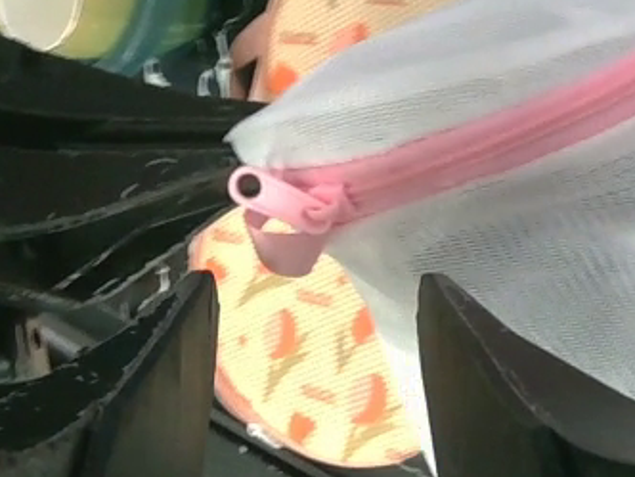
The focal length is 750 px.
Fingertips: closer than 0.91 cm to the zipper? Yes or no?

No

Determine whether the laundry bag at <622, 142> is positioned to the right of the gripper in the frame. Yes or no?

Yes

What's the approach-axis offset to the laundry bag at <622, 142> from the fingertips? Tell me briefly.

4.1 cm.

